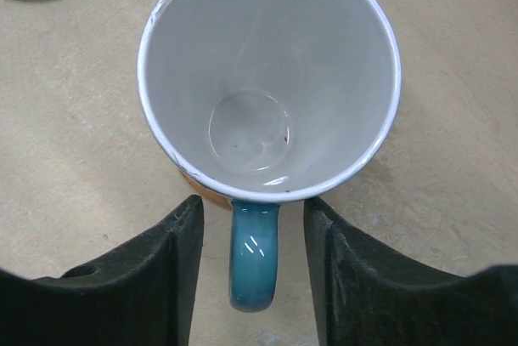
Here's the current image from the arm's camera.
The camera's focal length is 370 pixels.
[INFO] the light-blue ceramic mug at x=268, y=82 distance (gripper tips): 6.8 centimetres
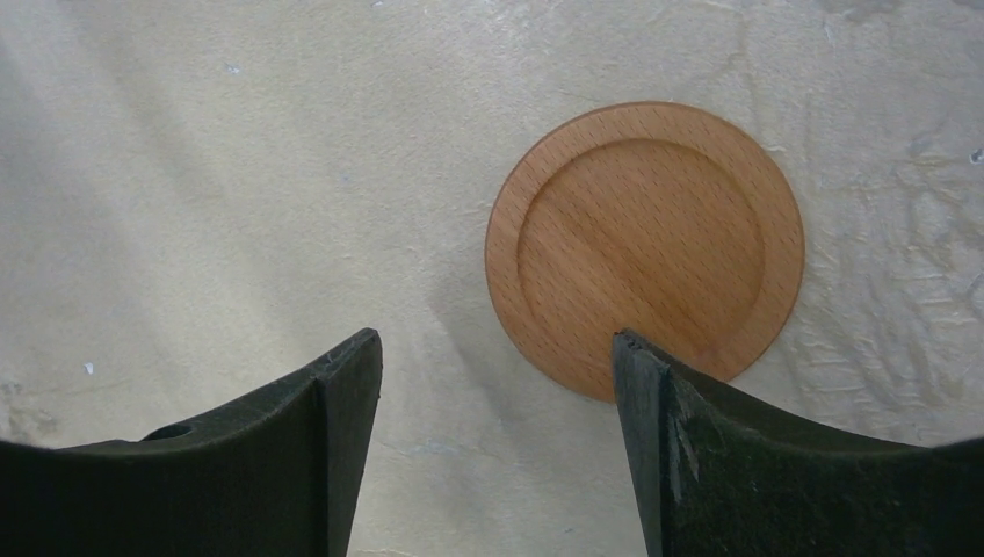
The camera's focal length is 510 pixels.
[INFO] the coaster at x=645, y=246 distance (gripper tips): 5.1 centimetres
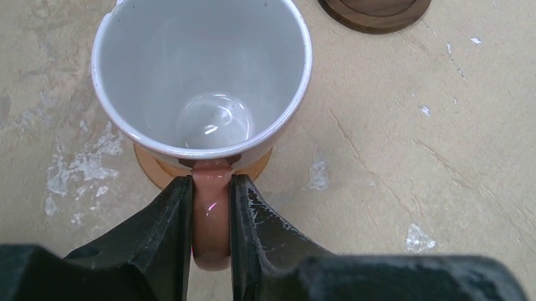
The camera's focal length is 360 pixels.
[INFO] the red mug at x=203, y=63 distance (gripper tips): 6.5 centimetres
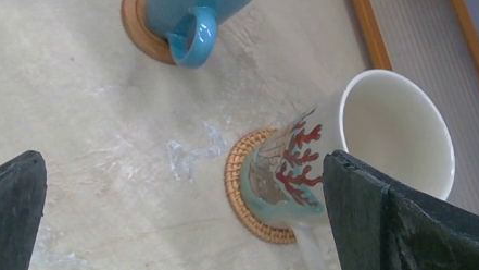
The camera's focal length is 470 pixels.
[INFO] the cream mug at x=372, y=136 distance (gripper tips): 23.3 centimetres
